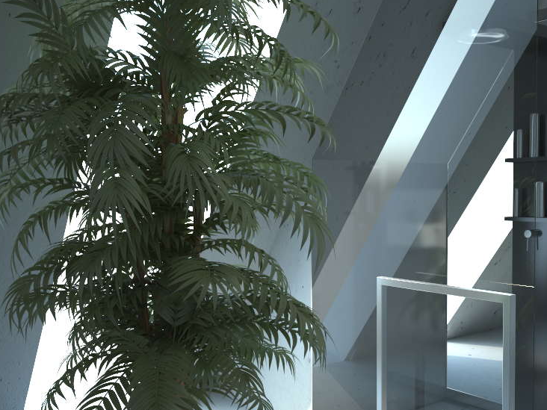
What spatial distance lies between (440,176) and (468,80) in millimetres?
376

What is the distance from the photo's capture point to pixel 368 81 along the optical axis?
9.40ft

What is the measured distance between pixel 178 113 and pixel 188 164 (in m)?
0.52

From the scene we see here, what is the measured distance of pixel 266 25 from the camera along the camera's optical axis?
8.91 feet

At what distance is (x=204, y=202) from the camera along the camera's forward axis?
1.42m

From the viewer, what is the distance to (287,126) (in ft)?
9.82

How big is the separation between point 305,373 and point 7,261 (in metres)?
1.47

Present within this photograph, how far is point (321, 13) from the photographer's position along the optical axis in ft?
8.83

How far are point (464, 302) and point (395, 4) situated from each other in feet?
4.07

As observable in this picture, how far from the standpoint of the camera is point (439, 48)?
254 centimetres

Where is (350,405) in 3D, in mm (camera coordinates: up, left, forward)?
(-918, -350, 2989)

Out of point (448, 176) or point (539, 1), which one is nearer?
point (448, 176)

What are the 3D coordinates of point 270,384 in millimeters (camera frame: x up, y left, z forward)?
(-959, 14, 3506)

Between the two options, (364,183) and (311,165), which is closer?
(364,183)

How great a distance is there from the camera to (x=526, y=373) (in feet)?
7.34

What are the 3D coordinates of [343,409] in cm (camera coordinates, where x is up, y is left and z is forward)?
(-95, -32, 303)

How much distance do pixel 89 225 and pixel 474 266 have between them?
1.38 m

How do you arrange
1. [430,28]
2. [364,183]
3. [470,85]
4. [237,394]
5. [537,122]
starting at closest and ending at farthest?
1. [237,394]
2. [470,85]
3. [430,28]
4. [364,183]
5. [537,122]

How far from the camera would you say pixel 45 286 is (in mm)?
1608

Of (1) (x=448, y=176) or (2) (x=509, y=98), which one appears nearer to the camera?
(2) (x=509, y=98)

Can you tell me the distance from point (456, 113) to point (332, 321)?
1157 millimetres

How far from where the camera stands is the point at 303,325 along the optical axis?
4.99 ft

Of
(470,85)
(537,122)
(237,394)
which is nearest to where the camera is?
(237,394)
